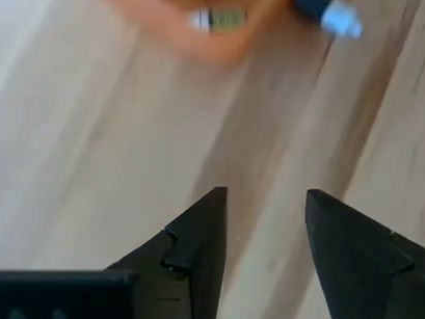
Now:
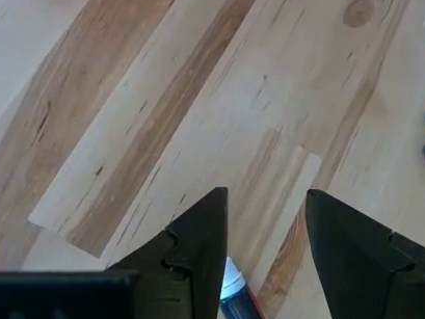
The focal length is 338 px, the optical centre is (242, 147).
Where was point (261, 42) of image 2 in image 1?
[406, 113]
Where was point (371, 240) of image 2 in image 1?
on the gripper
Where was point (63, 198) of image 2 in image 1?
[245, 295]
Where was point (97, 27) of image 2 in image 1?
[248, 121]
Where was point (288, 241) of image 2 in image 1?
out of view
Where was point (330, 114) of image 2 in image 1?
out of view
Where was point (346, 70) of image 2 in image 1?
out of view
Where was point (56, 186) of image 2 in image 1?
[237, 284]
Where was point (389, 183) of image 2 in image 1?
out of view
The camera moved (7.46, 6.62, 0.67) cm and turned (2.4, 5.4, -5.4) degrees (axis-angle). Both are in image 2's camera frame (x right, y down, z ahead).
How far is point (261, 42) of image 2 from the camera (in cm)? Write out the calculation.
Match in image 1: (406, 113)
Lens distortion: small
With the camera's turn undone = (406, 113) rotated by (-2.4, -5.4, 5.4) degrees = (370, 142)
Parallax in x = 370 - 261 = 109 px
Pixels from centre = 370 - 242 = 128 px
Depth = (focal length * move right - pixels from centre * move ahead) / parallax = (338 * 7.46 - 128 * 0.67) / 109 = (2521.48 - 85.76) / 109 = 2435.72 / 109 = 22.3 cm
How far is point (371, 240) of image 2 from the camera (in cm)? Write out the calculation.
Match in image 1: it moves with the camera, so can't triangulate
Depth by eye ≈ 7.1 cm
